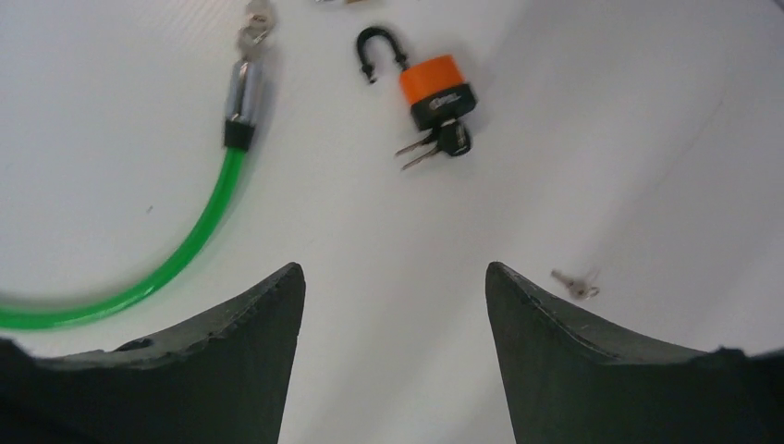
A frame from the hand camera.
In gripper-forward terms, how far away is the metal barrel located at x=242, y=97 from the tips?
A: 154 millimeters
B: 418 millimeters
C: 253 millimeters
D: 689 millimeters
A
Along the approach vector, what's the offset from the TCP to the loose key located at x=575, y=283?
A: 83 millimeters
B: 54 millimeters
A
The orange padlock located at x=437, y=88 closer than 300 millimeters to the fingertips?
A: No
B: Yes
B
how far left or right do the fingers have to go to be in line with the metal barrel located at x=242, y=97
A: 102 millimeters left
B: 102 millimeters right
A
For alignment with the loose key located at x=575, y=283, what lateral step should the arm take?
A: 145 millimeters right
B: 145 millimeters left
A
